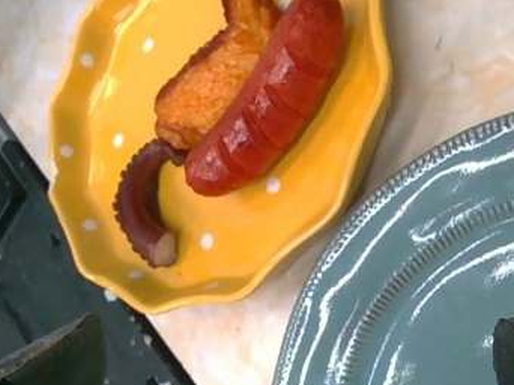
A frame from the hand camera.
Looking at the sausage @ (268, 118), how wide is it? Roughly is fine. roughly 3 centimetres
